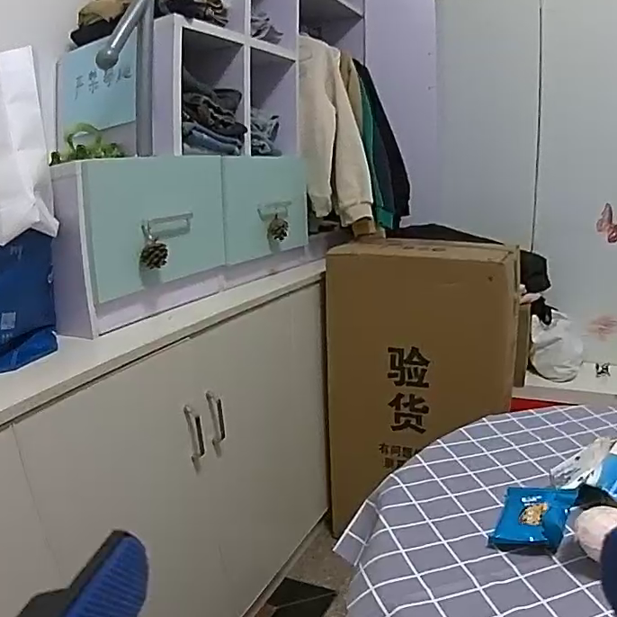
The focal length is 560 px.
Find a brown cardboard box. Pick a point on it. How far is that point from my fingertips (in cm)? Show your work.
Where the fingertips would meet: pixel (369, 518), depth ≈ 13.1 cm
Brown cardboard box: pixel (419, 317), depth ≈ 128.2 cm
Forward = object depth - fingertip depth = 128.2 - 13.1 = 115.1 cm
Right of the fingertips ≈ 11.5 cm
Down from the fingertips ≈ -16.7 cm
Distance = sqrt(forward^2 + right^2 + down^2) = sqrt(115.1^2 + 11.5^2 + (-16.7)^2) = 116.9 cm
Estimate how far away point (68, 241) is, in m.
0.788
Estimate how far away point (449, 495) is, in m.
0.533
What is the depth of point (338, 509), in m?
1.547
